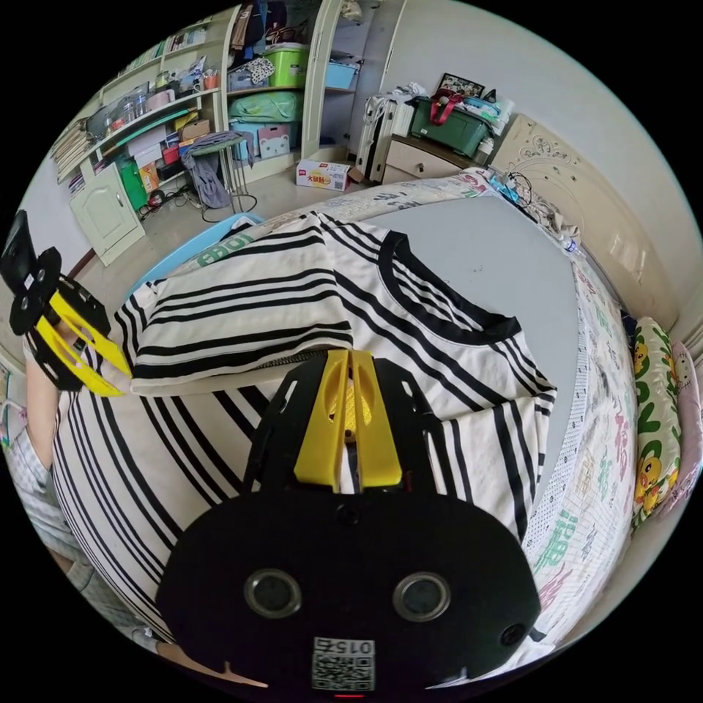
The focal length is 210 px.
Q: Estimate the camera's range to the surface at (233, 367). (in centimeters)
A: 19.0
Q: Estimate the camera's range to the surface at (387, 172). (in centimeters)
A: 129.0
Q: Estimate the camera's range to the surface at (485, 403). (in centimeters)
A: 21.3
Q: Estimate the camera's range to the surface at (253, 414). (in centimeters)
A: 18.0
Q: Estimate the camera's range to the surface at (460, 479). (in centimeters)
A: 17.7
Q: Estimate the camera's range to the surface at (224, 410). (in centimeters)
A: 17.7
